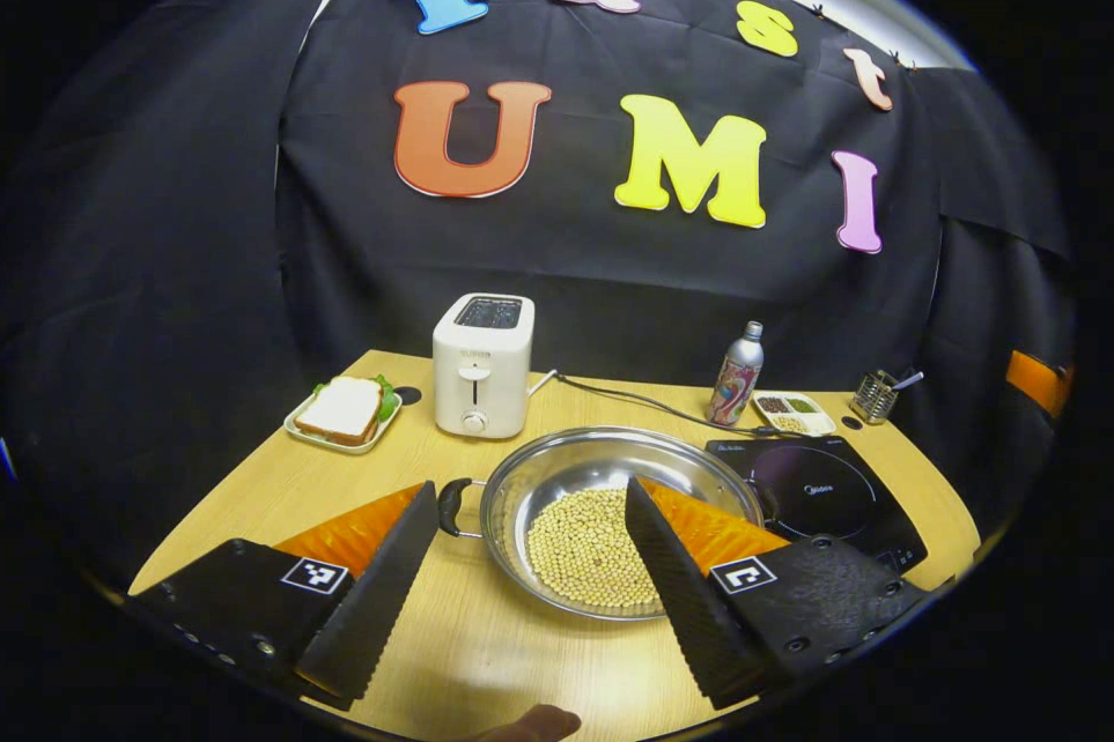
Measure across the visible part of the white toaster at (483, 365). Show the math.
True size ≈ 11.5 cm
Edges: (432, 361), (529, 369)
Size in pixels = √((529 - 432)² + (369 - 361)²) = 97 px
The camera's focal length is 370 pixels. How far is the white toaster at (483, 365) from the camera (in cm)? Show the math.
Distance = focal length × true size / size in pixels = 370 × 11.5 / 97 = 43.9 cm
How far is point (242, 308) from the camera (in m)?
0.55
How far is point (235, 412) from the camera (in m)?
0.55
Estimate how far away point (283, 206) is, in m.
0.59
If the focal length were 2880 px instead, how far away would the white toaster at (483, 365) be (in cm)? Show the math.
Distance = focal length × true size / size in pixels = 2880 × 11.5 / 97 = 341.4 cm
